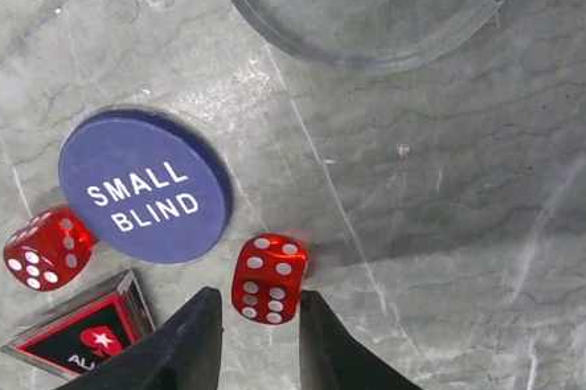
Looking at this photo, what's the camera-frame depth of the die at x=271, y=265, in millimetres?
Around 152 millimeters.
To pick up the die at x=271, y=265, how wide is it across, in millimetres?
17 millimeters wide.
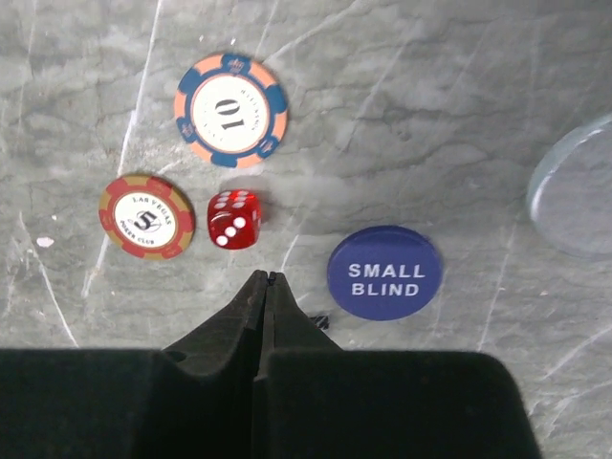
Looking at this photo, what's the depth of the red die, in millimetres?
Around 151 millimeters.
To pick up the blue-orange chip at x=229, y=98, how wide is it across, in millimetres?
40 millimeters wide.
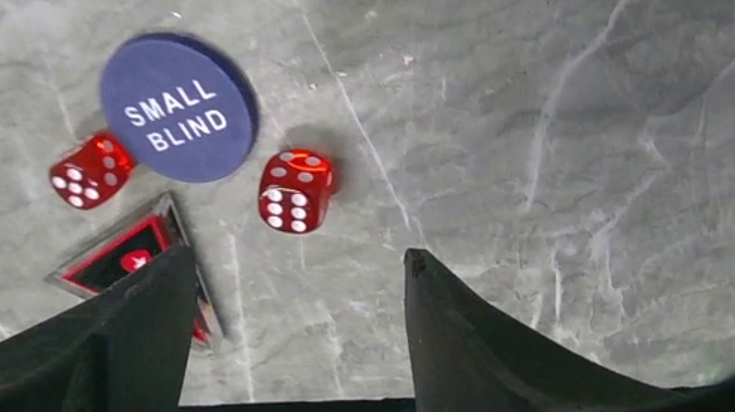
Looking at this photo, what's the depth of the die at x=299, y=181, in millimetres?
Around 177 millimeters.
